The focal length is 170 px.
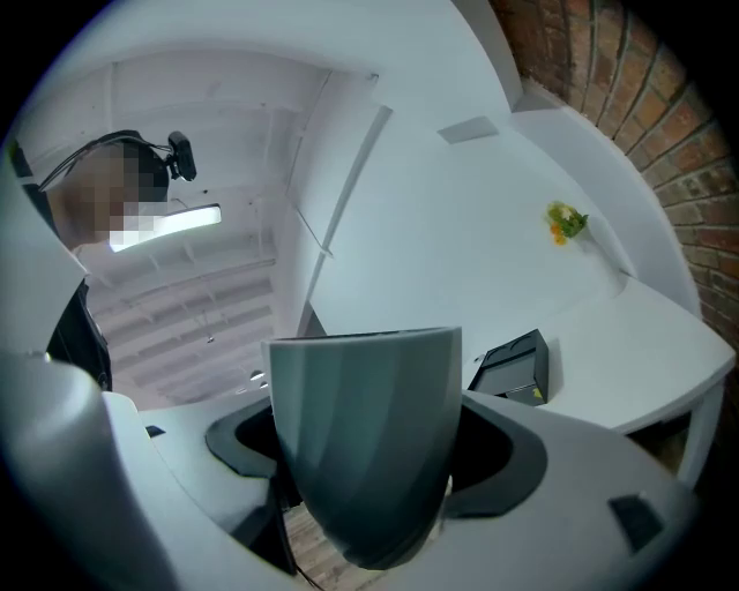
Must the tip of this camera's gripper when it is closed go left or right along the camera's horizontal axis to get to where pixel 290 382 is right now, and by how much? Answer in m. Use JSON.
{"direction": "left", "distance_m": 0.026}

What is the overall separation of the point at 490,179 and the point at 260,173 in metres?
2.102

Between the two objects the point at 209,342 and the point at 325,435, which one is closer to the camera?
the point at 325,435

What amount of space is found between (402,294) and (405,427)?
1.071m

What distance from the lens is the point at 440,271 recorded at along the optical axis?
87.2cm

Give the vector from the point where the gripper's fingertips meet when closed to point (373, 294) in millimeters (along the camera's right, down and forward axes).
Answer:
(32, -74, 1219)

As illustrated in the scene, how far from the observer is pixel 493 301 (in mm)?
707

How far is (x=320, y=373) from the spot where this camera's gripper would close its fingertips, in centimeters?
4.9

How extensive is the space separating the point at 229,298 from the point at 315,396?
4205mm

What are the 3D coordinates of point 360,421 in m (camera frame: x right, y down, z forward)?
(-0.004, 0.052, 0.064)

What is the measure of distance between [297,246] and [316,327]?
1879 mm

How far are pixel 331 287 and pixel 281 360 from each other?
1747 millimetres

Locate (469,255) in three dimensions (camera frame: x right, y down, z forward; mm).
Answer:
(461, -196, 737)

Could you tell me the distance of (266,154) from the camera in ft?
4.055

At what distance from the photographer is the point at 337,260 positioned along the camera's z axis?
1541 mm

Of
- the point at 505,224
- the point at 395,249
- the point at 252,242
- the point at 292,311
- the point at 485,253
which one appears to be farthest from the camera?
the point at 292,311

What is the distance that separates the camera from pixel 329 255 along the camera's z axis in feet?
5.184

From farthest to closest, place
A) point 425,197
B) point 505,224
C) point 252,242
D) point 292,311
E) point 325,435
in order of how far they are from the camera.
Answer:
point 292,311, point 252,242, point 425,197, point 505,224, point 325,435

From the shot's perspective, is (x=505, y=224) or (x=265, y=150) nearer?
(x=505, y=224)

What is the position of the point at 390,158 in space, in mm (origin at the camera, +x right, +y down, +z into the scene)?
(119, -806, 852)

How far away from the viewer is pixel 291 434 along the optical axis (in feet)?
0.210

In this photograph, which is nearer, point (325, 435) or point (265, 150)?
point (325, 435)

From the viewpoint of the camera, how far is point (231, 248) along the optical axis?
2246 mm

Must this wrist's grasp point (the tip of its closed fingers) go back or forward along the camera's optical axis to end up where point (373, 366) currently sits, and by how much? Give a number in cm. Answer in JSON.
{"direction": "back", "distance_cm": 4.0}

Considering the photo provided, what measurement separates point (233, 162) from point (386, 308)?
2.078 meters

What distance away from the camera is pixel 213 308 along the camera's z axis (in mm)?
2877

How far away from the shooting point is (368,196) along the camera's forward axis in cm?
105.9
